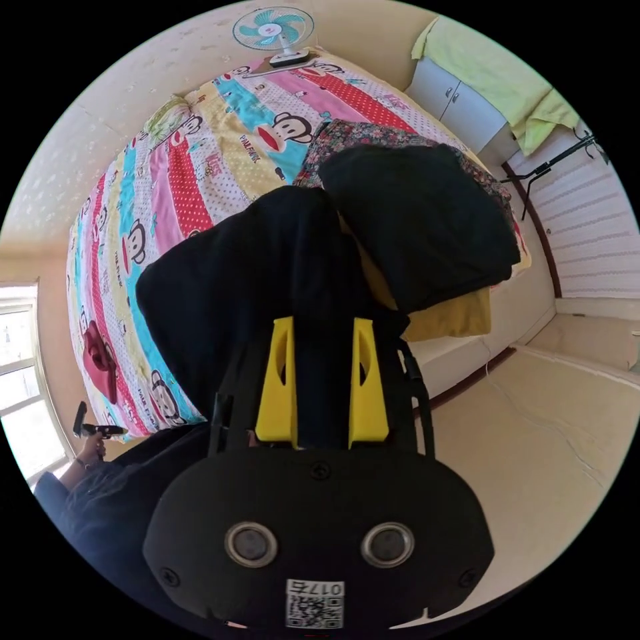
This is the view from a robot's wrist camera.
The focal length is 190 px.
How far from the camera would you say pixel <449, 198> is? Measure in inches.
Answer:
around 5.8 in
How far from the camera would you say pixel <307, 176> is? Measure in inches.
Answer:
around 12.9 in
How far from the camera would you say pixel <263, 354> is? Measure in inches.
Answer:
around 3.5 in
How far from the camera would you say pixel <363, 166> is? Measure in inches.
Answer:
around 6.7 in
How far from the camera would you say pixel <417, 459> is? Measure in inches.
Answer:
around 1.8 in
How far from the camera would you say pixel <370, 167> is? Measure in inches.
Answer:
around 6.6 in
